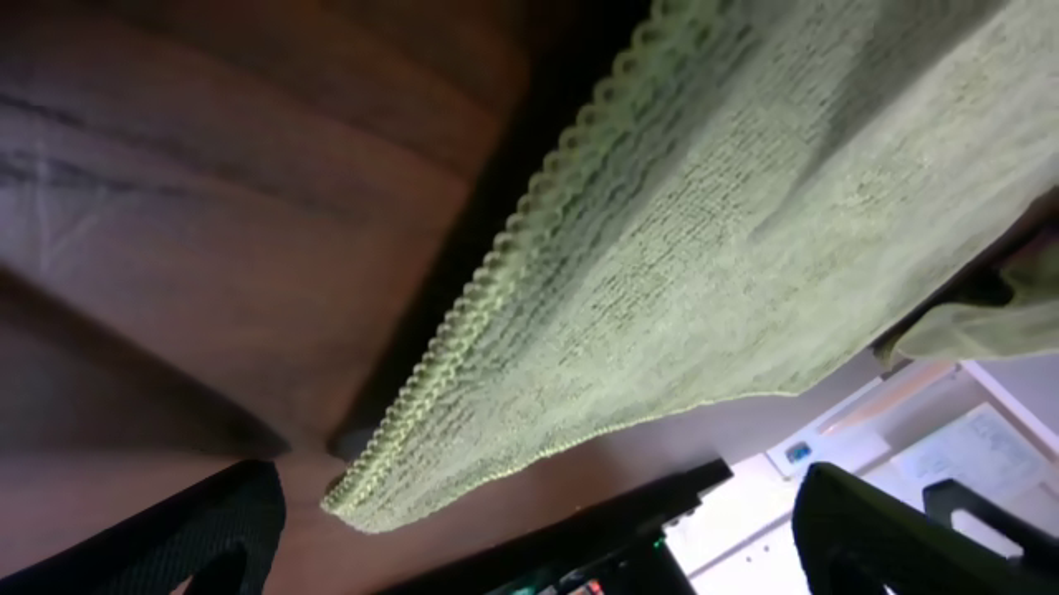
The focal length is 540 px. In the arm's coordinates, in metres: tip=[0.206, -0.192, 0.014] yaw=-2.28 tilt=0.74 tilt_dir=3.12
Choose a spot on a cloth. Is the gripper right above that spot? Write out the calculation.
Cloth: at (806, 149)
Where the gripper would land: (482, 406)
Offset right in the image ≈ 0.072 m
Offset up in the image ≈ 0.030 m
Image right, in the arm's axes = (cos(yaw), sin(yaw)) = (cos(-2.28), sin(-2.28)) = (-0.651, -0.759)
Image up, in the arm's axes = (-sin(yaw), cos(yaw)) = (0.759, -0.651)
Move = offset right × image right + offset up × image up = 0.072 × (-0.651, -0.759) + 0.030 × (0.759, -0.651) = (-0.024, -0.074) m
New position = tip + move = (0.206, -0.192) + (-0.024, -0.074) = (0.182, -0.266) m
Length of the move = √((-0.024)² + (-0.074)²) = 0.078 m
Lined up (within 0.02 m)? 0.078 ≥ 0.02, so no
